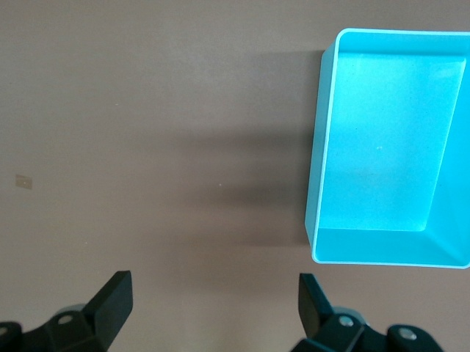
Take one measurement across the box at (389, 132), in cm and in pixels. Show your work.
Real size ~ 32.0 cm
Edges: (386, 264), (393, 31)
Apparent size = sqrt((393 - 386)**2 + (264 - 31)**2) = 233 px
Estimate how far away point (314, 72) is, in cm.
44.6
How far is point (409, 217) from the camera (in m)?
0.51
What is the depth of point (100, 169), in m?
0.49
